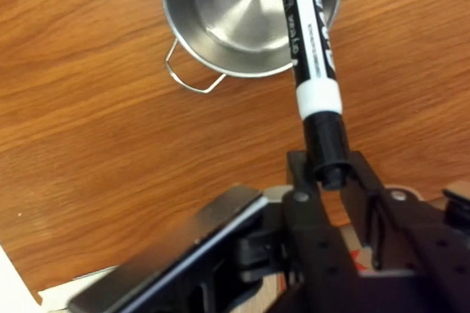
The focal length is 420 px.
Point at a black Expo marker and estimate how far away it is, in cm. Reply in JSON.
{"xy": [317, 86], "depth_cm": 16.3}
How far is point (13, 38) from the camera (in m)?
0.31
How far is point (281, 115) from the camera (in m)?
0.32
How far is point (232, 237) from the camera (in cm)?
11.1
